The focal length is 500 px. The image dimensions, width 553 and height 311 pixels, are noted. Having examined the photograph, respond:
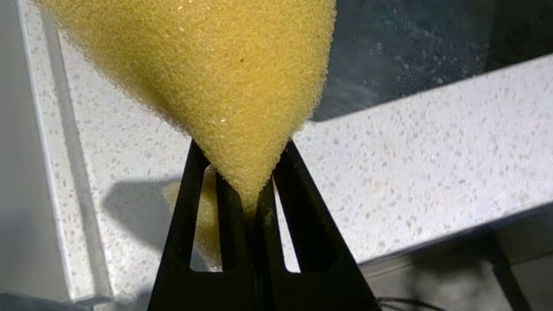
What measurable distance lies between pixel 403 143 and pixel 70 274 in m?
0.235

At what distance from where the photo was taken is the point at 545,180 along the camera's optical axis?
35.9cm

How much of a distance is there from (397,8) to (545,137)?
351 millimetres

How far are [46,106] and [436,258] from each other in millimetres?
1105

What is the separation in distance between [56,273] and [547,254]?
39.71 inches

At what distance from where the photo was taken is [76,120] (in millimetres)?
334

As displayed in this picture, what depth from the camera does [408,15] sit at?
66.9 cm

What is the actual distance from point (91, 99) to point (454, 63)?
1.550 ft

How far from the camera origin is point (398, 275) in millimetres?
1210

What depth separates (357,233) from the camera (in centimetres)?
33.2

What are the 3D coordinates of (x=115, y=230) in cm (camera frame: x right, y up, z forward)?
(-10.8, -5.0, 31.7)

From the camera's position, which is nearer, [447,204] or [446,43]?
[447,204]

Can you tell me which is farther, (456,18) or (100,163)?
(456,18)

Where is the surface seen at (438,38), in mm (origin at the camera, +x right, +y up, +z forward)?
(202, 150, 660)

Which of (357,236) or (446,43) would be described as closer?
(357,236)

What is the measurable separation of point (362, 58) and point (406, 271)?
0.723 metres

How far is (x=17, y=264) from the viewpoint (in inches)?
7.80

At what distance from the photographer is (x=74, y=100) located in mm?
340

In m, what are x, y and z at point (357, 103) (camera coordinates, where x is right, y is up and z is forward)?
(0.094, 0.063, 0.617)

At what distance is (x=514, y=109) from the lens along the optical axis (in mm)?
377

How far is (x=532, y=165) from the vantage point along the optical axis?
0.363m
